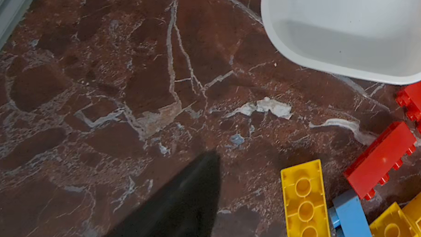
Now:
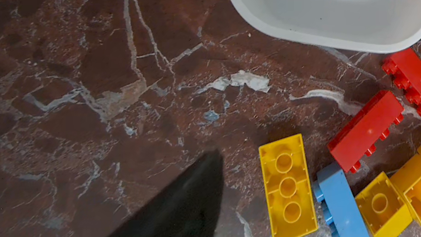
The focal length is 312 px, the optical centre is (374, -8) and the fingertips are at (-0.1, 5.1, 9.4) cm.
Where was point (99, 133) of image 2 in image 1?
[136, 150]
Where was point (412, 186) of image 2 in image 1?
out of view
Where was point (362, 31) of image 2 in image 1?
[378, 64]
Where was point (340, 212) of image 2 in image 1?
out of view
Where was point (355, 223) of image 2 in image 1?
out of view
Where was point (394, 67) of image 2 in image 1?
[408, 100]
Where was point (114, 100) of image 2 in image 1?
[152, 120]
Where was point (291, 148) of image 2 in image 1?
[309, 174]
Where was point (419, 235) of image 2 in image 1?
out of view
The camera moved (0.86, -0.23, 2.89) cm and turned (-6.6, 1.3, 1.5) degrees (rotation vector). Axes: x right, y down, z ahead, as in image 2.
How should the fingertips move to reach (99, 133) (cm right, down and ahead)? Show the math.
Same point in image 1: (136, 150)
Lens distortion: small
Corrected for the turn = (136, 150) rotated by (6.6, -1.3, -1.5) degrees = (141, 115)
Shift in x = 141 - 99 = 42 px
Pixels from centre = 141 - 374 = -233 px
Depth = (focal length * move right - pixels from centre * move ahead) / shift = (312 * 0.86 - (-233) * 2.89) / 42 = (268.32 - (-673.37)) / 42 = 941.69 / 42 = 22.4 cm
Right of the camera ≈ -19.9 cm
Down from the camera ≈ 9.5 cm
From the fingertips = (right, down, depth) - fingertips = (-19.9, 9.5, 22.4) - (-0.1, 5.1, 9.4) = (-19.8, 4.4, 13.0) cm
Between the fingers? no
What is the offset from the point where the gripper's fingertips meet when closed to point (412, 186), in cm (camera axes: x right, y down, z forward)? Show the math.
Same point in image 1: out of view, so can't triangulate
Estimated depth ≈ 23.5 cm
Right of the camera ≈ 2.9 cm
Down from the camera ≈ 13.6 cm
From the fingertips = (right, down, depth) - fingertips = (2.9, 13.6, 23.5) - (-0.1, 5.1, 9.4) = (3.0, 8.5, 14.1) cm
Between the fingers? no
